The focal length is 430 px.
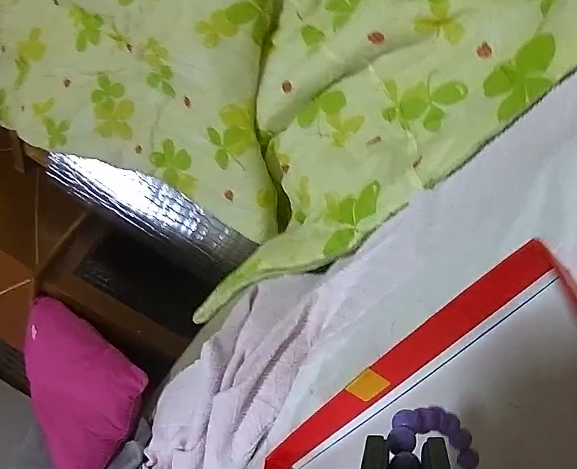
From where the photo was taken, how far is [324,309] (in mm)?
460

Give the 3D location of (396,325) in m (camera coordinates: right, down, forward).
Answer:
(0.083, 0.070, 0.313)

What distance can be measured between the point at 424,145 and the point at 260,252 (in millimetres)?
295

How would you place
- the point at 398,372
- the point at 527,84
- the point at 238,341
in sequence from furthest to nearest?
the point at 238,341
the point at 527,84
the point at 398,372

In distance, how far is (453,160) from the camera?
0.388 meters

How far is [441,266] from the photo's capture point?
0.304 m

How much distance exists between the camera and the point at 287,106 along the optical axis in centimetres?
64.9

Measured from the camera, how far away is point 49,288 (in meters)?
0.857

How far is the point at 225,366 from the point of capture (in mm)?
494

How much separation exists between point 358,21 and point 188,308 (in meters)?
0.744

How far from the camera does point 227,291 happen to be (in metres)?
0.645

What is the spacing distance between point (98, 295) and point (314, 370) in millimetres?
680

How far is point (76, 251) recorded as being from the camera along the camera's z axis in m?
0.943

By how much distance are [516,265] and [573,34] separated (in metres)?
0.274

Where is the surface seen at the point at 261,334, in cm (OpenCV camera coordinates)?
(-3.3, 11.7, 49.5)

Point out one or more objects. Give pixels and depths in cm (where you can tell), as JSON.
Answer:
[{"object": "magenta pillow", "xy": [82, 395], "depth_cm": 74.7}, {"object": "purple bead bracelet", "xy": [448, 430]}]

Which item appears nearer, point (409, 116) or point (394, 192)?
point (394, 192)

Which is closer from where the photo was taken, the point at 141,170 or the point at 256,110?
the point at 256,110
